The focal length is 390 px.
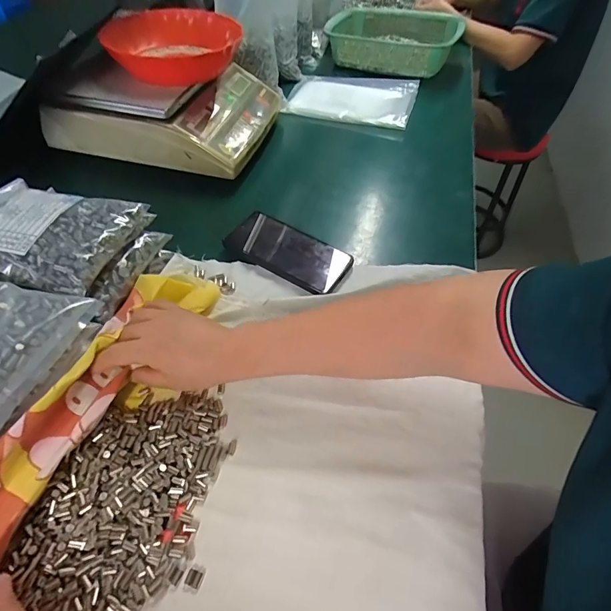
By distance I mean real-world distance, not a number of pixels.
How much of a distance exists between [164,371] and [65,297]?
0.362ft

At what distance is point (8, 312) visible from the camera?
1.085 ft

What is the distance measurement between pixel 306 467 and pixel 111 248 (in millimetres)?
292

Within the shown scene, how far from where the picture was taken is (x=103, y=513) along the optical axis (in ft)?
1.034

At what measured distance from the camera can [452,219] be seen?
1.880 feet

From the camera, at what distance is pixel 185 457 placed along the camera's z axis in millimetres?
348

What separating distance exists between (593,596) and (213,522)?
257 mm

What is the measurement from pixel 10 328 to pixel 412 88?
822 millimetres

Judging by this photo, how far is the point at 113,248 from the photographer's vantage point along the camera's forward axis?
16.11 inches

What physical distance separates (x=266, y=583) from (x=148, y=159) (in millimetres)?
584

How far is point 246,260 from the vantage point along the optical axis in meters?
0.508

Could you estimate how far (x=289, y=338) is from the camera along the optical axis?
1.154 ft

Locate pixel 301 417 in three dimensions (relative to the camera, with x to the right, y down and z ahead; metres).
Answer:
(-0.004, 0.109, 0.382)

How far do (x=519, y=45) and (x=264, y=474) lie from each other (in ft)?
3.640

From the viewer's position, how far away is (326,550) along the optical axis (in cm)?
30.9

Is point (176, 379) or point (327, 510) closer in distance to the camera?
point (327, 510)

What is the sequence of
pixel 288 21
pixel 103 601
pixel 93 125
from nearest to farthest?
pixel 103 601
pixel 93 125
pixel 288 21

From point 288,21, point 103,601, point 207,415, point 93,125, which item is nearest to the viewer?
point 103,601

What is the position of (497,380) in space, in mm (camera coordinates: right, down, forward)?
(155, 61, 317)

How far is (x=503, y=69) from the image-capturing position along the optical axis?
1.018 metres

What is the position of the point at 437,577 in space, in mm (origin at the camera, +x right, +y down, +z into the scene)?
(101, 207, 300)

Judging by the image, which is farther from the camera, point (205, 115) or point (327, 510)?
point (205, 115)
